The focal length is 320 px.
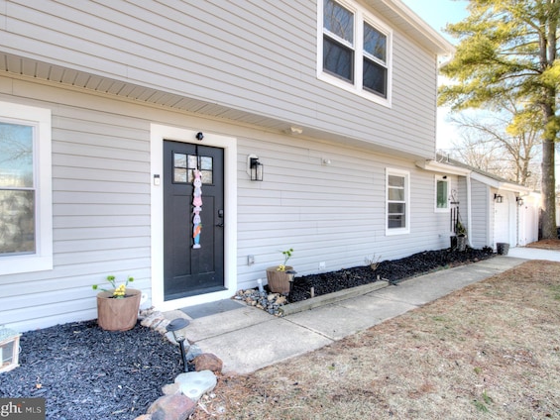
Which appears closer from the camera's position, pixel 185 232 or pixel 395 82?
pixel 185 232

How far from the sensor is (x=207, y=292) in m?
4.56

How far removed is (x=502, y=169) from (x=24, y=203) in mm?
30741

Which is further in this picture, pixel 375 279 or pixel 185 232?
pixel 375 279

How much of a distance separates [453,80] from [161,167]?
40.8 ft

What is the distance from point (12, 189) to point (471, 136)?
27902 mm

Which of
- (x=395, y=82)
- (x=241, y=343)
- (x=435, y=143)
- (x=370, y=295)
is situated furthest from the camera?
(x=435, y=143)

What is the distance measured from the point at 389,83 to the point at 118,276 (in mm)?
6088

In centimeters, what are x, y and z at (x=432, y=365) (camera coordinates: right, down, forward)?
(143, 145, 292)

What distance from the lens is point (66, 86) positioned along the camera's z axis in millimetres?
3465

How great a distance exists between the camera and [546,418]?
2139 mm

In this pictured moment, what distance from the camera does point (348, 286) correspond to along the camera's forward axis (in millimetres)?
5405

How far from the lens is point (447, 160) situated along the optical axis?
10.7 meters

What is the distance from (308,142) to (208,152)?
1982 mm

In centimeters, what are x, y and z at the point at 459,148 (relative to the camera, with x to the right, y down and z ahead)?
(1467, -506, 2547)

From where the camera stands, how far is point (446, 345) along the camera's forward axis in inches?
131

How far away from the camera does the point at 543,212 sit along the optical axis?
13311 millimetres

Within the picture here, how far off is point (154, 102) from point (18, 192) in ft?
5.60

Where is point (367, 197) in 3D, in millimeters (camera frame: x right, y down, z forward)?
(1957, -278, 7061)

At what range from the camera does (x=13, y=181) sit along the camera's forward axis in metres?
3.24

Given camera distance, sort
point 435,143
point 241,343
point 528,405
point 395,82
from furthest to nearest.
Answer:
1. point 435,143
2. point 395,82
3. point 241,343
4. point 528,405

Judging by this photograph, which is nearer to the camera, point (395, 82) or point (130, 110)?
point (130, 110)

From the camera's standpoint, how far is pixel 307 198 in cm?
581
